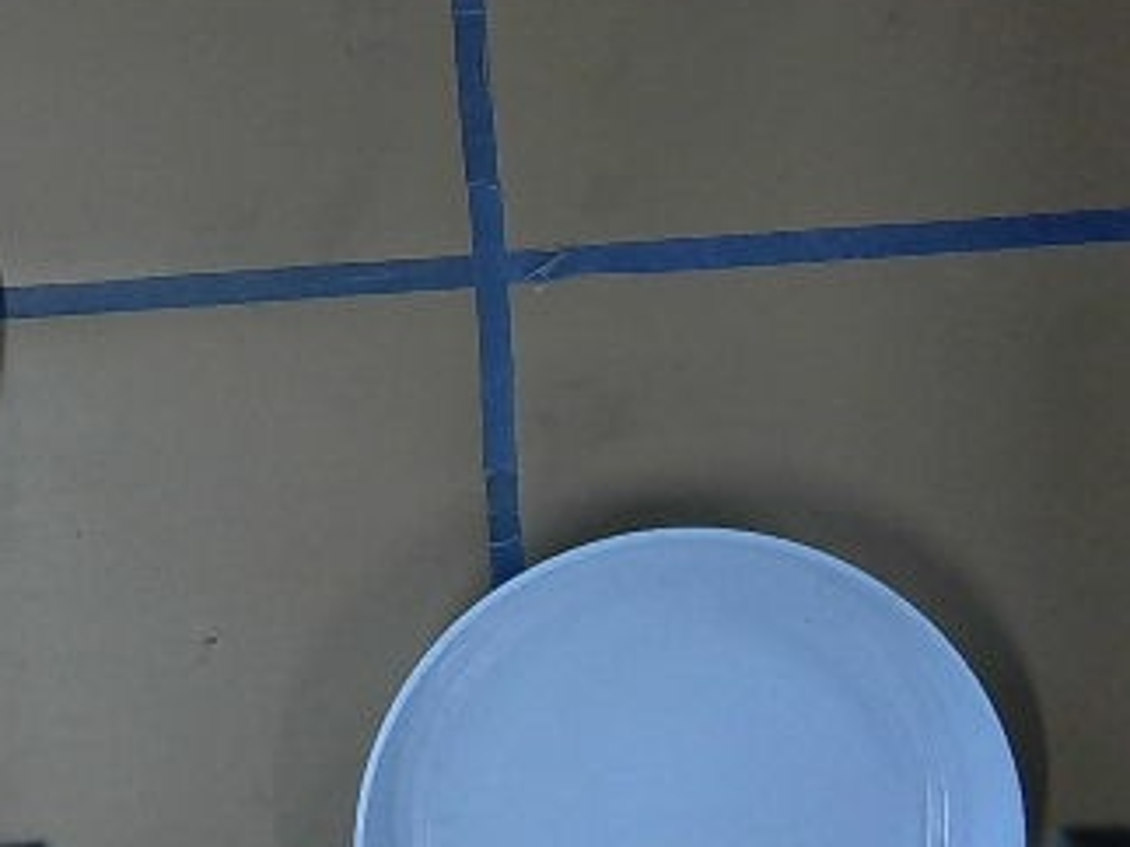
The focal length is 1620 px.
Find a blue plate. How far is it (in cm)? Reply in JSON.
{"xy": [697, 831], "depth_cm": 51.0}
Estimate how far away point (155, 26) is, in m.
0.488
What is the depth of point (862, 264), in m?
0.492
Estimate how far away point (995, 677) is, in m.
0.506
